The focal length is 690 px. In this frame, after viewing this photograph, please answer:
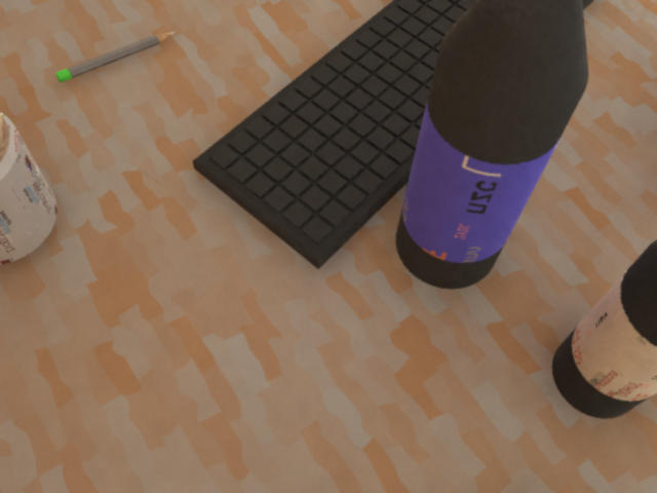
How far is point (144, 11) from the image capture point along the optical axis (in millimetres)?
618

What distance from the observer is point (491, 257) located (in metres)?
0.464

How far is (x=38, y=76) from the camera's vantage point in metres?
0.577

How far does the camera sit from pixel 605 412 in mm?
438

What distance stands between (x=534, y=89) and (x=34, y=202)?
0.332 metres

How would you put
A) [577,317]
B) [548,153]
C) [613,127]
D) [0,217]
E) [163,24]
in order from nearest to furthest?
[548,153], [0,217], [577,317], [613,127], [163,24]

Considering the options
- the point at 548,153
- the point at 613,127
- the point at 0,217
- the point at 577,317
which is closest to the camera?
the point at 548,153

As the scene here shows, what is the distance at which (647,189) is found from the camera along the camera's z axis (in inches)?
21.28

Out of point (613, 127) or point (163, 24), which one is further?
point (163, 24)

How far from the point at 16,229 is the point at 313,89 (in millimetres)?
248

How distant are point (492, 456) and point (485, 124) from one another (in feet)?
0.713

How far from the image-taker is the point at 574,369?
0.429 metres

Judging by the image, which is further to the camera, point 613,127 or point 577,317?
point 613,127

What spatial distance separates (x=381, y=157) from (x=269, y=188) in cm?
8.9

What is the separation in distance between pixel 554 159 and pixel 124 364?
14.28 inches

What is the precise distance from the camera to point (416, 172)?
420mm

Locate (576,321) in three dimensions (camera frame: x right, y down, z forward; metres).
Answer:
(0.174, 0.053, 0.483)

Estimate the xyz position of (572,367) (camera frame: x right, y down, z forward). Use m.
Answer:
(0.153, 0.076, 0.431)

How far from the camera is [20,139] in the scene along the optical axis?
17.50 inches

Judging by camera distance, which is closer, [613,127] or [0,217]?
[0,217]

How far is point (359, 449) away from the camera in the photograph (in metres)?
0.435

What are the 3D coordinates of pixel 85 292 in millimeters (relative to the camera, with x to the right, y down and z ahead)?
(-170, 32, 481)

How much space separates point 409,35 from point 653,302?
1.121 ft
